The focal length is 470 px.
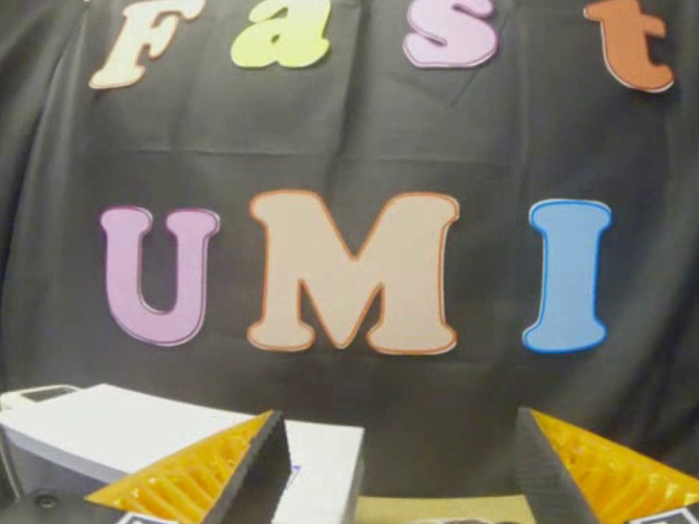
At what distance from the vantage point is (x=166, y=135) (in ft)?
2.734

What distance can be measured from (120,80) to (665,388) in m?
1.369

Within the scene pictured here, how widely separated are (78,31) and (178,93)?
455 mm

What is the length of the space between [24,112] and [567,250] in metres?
1.235

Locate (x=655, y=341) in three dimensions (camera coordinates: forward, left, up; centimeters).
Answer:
(69.6, -55.6, -18.2)

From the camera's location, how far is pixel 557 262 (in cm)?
73.0

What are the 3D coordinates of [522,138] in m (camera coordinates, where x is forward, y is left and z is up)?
(0.737, -0.303, 0.246)

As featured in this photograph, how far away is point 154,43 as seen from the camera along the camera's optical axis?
33.53 inches

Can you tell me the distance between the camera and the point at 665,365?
71.1 centimetres

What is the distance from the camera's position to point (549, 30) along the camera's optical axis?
28.91 inches

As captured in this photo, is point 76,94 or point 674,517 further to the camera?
point 76,94

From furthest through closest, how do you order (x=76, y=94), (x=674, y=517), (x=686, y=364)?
(x=76, y=94) > (x=686, y=364) > (x=674, y=517)

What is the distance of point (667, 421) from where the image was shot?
27.85 inches

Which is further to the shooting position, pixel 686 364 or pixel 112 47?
pixel 112 47

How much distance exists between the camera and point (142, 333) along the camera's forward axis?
0.824m

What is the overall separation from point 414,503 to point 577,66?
3.250 ft

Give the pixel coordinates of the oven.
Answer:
[161, 440]

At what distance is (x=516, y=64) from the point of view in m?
0.742
